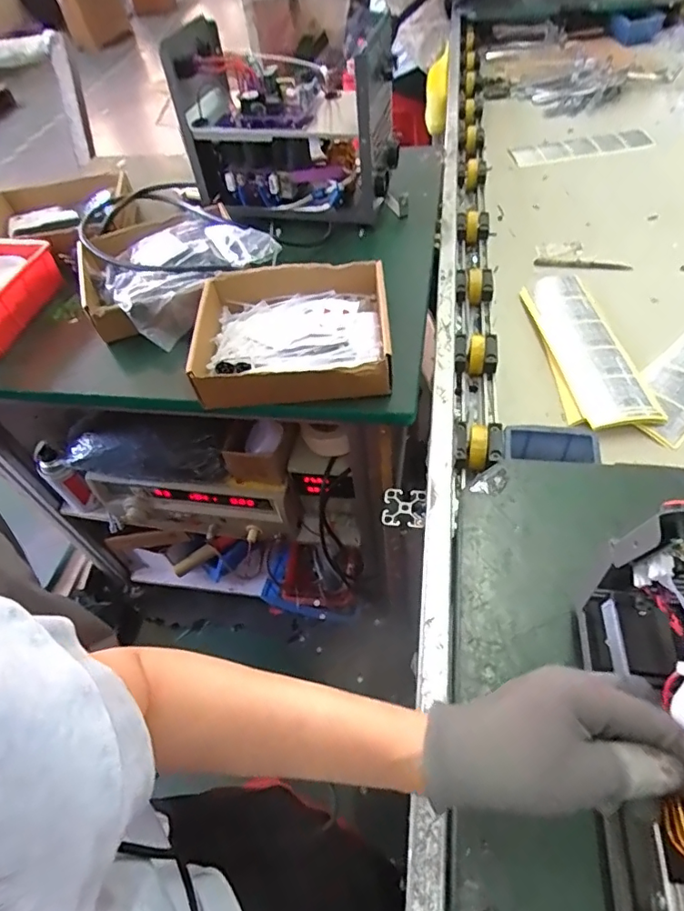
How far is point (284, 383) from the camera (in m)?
0.565
